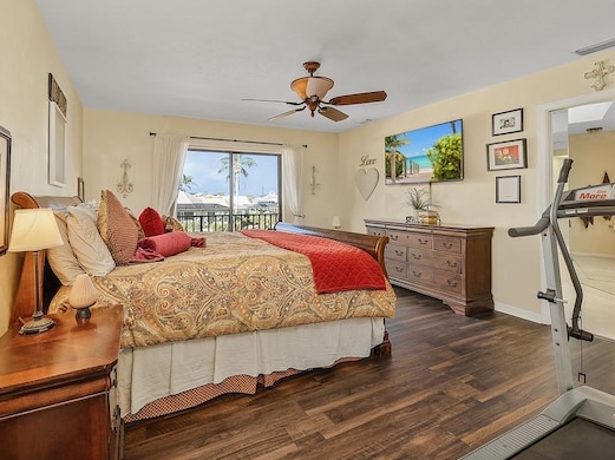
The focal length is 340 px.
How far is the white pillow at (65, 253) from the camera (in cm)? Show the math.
Edges: (54, 211), (78, 275)
True size ≈ 35.4 cm
Apparent size = √((78 − 54)² + (275 − 211)²) = 68 px
Distance = focal length × true size ÷ apparent size = 340 × 35.4 ÷ 68 = 177.0 cm
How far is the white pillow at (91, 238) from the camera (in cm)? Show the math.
Edges: (75, 206), (100, 276)
True size ≈ 40.3 cm
Apparent size = √((100 − 75)² + (276 − 206)²) = 74 px
Distance = focal length × true size ÷ apparent size = 340 × 40.3 ÷ 74 = 185.2 cm
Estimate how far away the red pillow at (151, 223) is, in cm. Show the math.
Edges: (146, 207), (158, 235)
True size ≈ 25.9 cm
Apparent size = √((158 − 146)² + (235 − 207)²) = 30 px
Distance = focal length × true size ÷ apparent size = 340 × 25.9 ÷ 30 = 293.5 cm
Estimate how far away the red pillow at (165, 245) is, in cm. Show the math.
Edges: (141, 247), (190, 237)
True size ≈ 36.7 cm
Apparent size = √((190 − 141)² + (247 − 237)²) = 50 px
Distance = focal length × true size ÷ apparent size = 340 × 36.7 ÷ 50 = 249.6 cm
